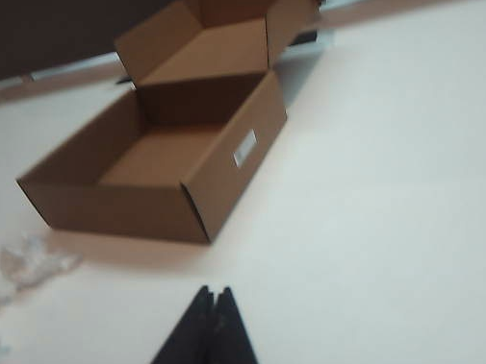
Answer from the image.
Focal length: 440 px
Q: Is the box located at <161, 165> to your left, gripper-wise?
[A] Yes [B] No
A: [A]
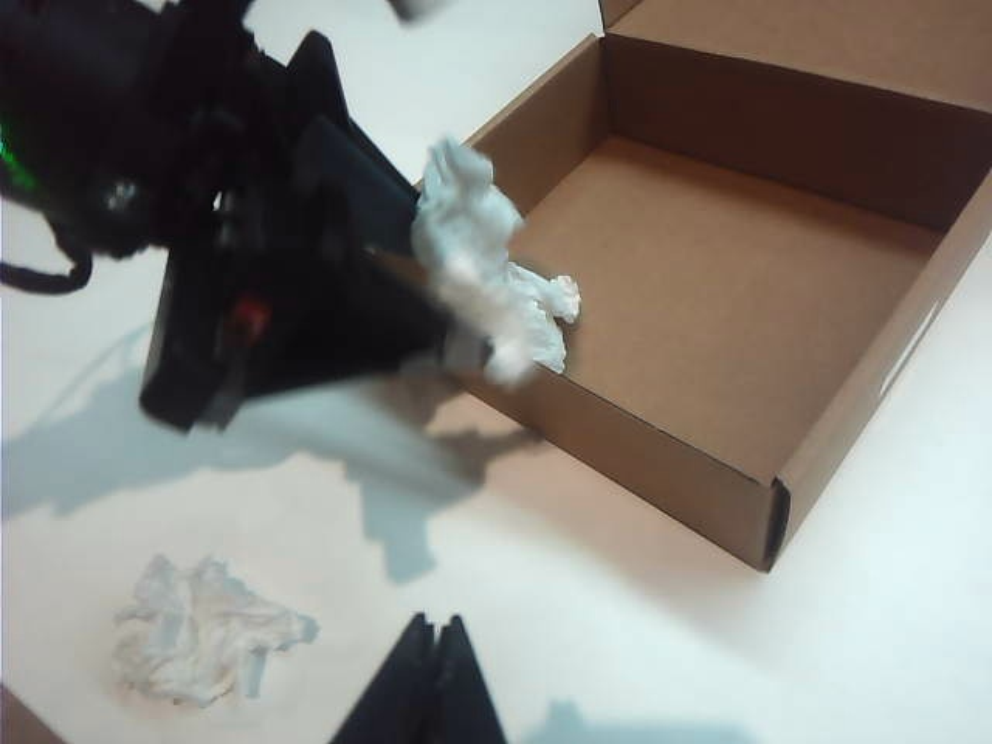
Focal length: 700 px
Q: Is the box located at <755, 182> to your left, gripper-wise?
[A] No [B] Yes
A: [A]
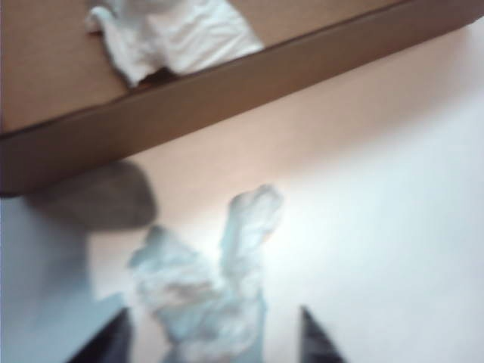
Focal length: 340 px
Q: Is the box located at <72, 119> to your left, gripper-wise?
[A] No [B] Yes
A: [B]
